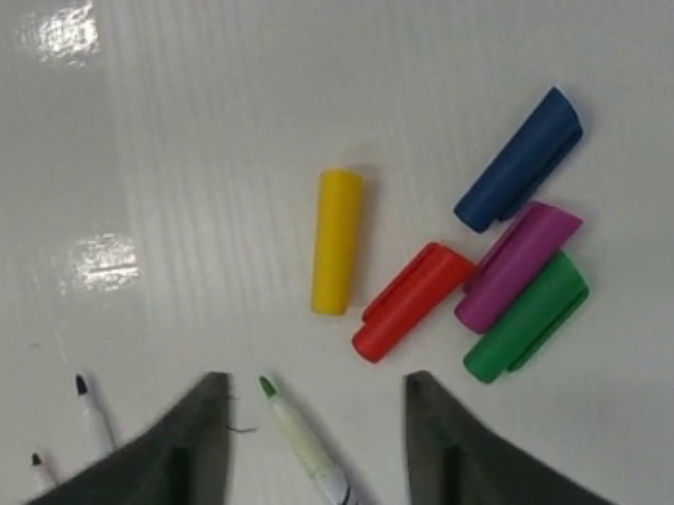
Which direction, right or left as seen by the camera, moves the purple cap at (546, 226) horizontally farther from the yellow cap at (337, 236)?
right
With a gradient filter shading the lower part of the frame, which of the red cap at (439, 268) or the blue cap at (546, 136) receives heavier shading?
the red cap
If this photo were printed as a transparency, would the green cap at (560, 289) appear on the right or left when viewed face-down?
left
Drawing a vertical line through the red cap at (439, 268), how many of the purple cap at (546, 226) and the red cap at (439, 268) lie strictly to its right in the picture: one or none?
one
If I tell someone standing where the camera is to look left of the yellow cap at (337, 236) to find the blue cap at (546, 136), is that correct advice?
no
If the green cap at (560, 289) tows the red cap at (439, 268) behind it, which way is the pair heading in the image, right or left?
right
